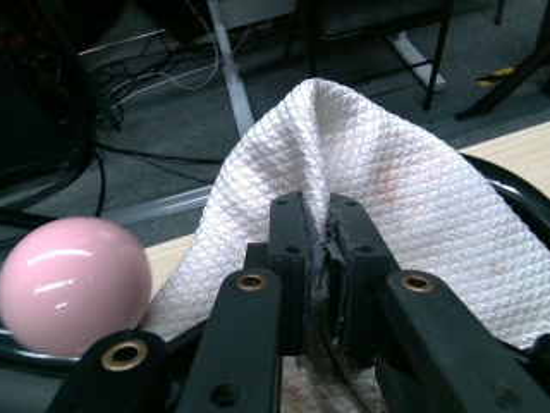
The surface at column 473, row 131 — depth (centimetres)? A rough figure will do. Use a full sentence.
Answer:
The estimated depth of the surface at column 473, row 131 from the camera is 122 centimetres.
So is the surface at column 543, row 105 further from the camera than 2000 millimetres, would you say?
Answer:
no
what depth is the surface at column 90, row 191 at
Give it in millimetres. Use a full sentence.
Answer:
From the lens, the surface at column 90, row 191 is about 1370 millimetres away.
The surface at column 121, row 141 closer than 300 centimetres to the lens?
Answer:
yes
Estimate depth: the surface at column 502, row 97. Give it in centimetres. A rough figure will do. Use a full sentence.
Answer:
From the lens, the surface at column 502, row 97 is about 120 centimetres away.
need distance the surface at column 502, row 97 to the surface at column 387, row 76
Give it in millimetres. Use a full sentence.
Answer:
The segment joining the surface at column 502, row 97 and the surface at column 387, row 76 has a length of 433 millimetres.
